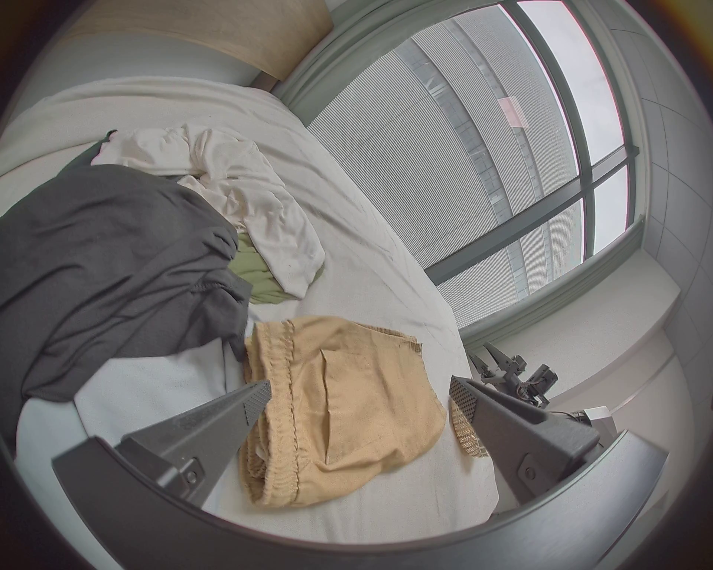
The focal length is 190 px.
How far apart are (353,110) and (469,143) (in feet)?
2.285

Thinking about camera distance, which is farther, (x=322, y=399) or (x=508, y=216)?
(x=508, y=216)

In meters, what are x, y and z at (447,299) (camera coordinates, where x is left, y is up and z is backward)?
(-0.797, -0.123, -1.564)

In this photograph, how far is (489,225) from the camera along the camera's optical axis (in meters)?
1.216

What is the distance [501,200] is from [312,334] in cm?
153.4

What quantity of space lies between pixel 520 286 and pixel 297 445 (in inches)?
81.48

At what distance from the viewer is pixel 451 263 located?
1.377 m

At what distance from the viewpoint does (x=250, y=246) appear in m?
0.220

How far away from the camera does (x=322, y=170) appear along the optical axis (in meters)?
0.614

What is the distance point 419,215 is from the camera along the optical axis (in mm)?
1205

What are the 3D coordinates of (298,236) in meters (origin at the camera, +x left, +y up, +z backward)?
(0.089, 0.077, -0.293)

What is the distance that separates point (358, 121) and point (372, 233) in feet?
2.318

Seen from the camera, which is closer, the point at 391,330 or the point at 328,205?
the point at 391,330

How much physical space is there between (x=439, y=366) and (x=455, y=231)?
3.396 feet

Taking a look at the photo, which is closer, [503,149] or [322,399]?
[322,399]

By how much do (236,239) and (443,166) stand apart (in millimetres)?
1232

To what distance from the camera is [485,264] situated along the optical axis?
52.57 inches

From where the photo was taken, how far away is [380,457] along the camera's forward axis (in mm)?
196

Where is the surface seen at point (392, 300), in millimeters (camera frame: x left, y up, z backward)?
(-104, -41, -535)

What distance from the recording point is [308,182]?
47.4cm

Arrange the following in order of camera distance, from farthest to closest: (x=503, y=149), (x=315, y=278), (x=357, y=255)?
(x=503, y=149)
(x=357, y=255)
(x=315, y=278)

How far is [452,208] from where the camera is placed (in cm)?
115.6

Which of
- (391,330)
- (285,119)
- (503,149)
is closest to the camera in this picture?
(391,330)
